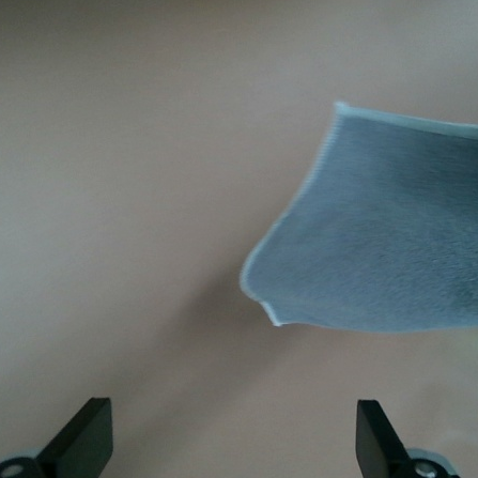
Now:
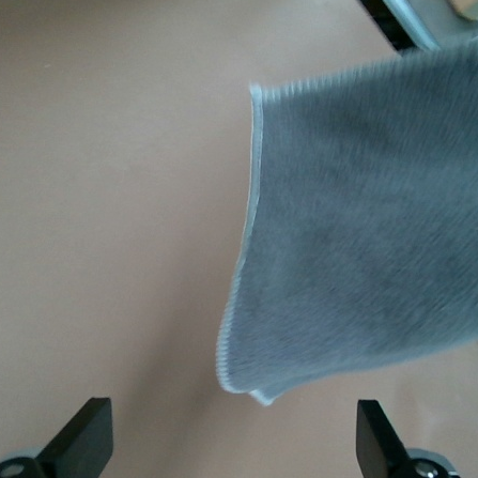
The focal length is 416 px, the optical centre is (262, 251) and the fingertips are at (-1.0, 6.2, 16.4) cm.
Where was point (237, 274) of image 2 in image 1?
[277, 221]
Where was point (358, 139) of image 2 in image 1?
[395, 165]
